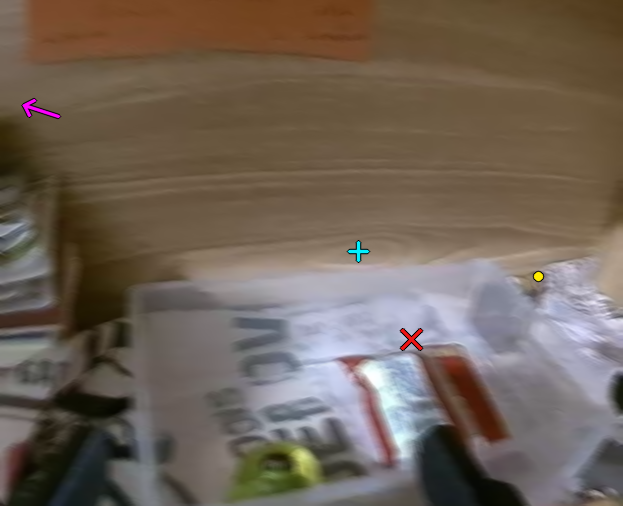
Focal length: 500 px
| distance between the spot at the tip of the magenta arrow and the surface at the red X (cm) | 32.9 |
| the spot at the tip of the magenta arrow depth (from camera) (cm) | 24.5 |
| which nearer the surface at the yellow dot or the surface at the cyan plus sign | surface at the cyan plus sign |
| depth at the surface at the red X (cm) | 39.6 |
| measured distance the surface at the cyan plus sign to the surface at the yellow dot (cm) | 20.5 |
